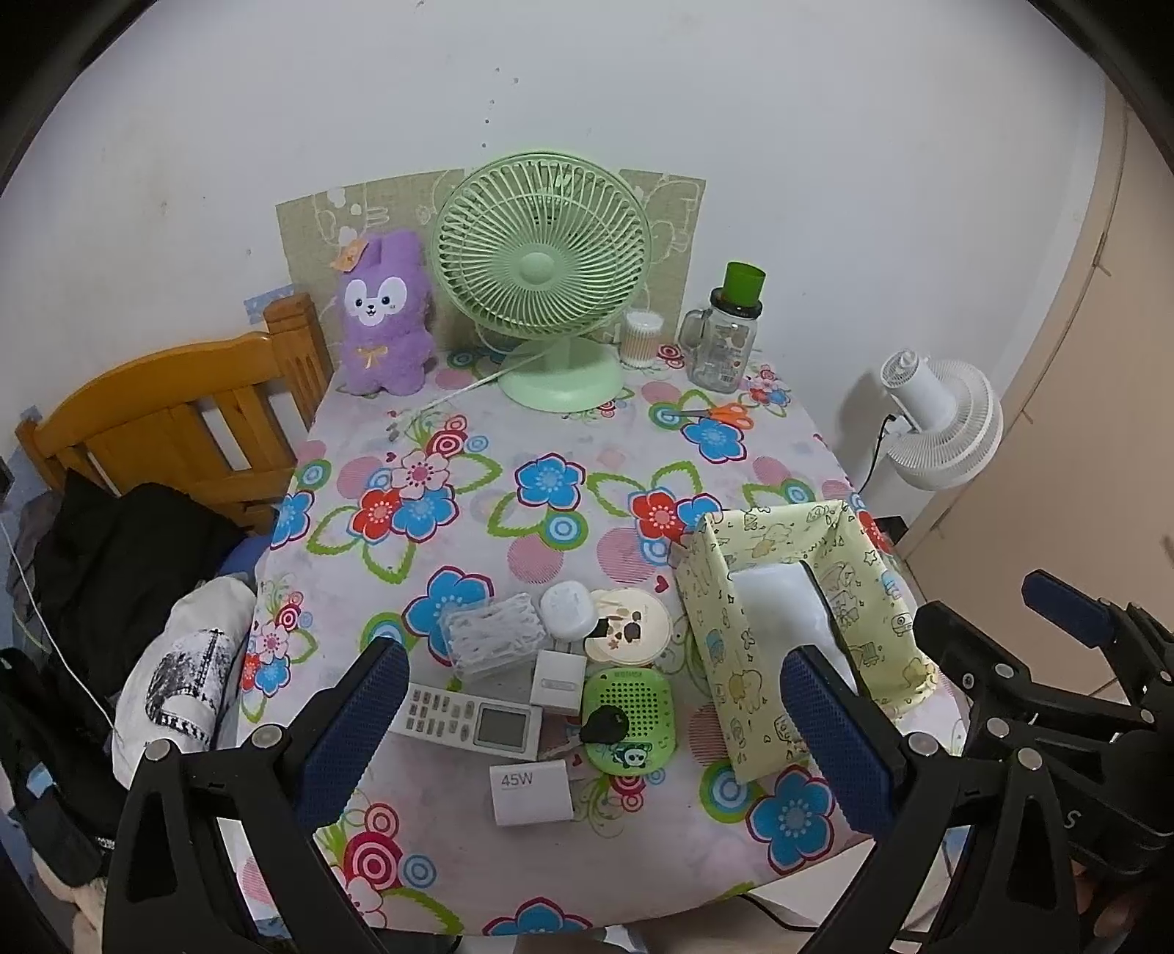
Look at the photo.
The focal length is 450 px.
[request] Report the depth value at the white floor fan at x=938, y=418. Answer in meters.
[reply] ~0.654 meters.
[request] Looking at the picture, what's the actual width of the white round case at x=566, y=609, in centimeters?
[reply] ~4.7 centimeters.
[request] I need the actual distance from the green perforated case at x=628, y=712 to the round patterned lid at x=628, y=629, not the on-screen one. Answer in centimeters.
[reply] ~7.4 centimeters.
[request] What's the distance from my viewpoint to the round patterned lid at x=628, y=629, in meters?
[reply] ~0.379 meters.
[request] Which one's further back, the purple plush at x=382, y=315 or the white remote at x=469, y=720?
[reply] The purple plush.
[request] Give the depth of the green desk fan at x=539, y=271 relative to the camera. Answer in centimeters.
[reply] ~37.5 centimeters.
